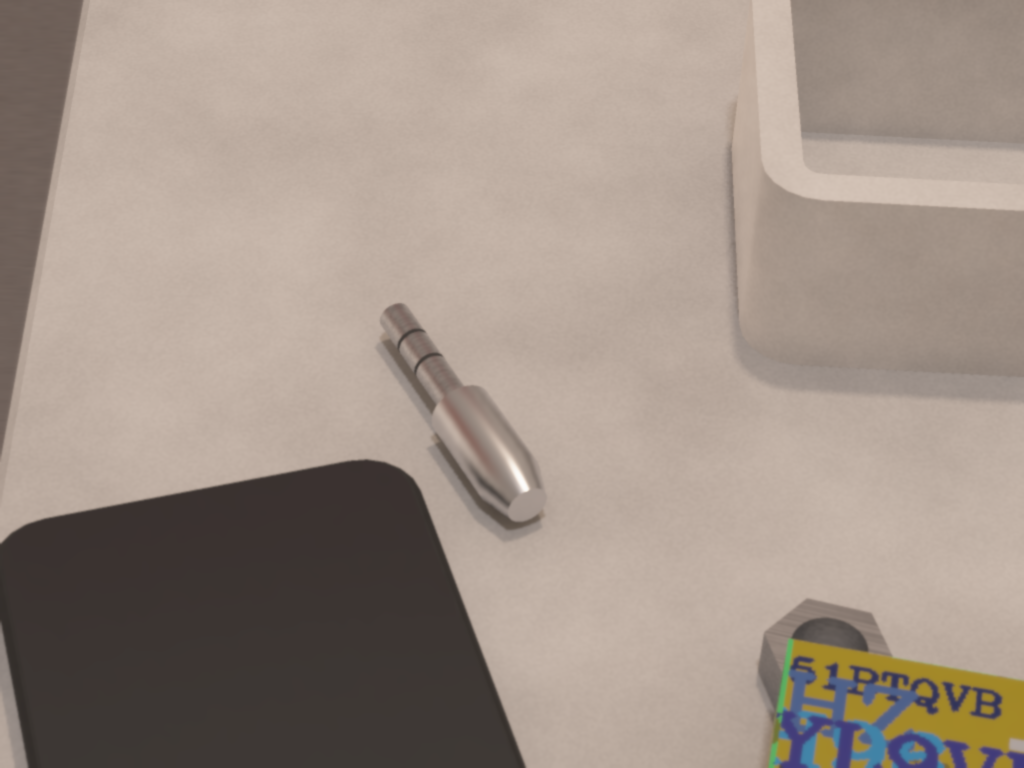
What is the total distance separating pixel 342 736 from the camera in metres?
0.37

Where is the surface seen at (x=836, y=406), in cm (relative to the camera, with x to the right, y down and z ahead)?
(6.2, 0.4, 44.0)

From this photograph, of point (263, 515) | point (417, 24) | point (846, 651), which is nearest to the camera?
point (846, 651)

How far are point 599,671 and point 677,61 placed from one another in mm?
180

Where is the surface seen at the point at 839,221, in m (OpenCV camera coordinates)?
(0.060, -0.030, 0.423)

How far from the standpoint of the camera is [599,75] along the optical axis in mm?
516

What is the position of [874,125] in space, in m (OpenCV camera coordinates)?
(0.078, -0.056, 0.496)

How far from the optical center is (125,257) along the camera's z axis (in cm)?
46.5

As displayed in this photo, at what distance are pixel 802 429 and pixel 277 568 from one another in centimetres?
10.6

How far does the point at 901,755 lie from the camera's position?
1.140ft

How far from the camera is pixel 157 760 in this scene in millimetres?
364

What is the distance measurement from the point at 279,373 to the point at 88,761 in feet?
0.34

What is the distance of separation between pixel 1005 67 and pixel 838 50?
0.04m

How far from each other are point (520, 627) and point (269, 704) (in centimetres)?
4.9

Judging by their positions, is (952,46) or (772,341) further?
(952,46)

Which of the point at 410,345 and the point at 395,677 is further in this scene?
the point at 410,345

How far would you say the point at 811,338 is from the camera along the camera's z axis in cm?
44.3

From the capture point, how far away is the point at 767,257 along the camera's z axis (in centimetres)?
43.5

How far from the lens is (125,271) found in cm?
46.2

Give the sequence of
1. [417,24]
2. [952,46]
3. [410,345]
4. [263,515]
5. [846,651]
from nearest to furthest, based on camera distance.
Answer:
[846,651]
[263,515]
[410,345]
[952,46]
[417,24]

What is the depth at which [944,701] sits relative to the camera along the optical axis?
13.99 inches

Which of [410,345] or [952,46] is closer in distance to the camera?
[410,345]

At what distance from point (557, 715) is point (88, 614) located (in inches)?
3.16
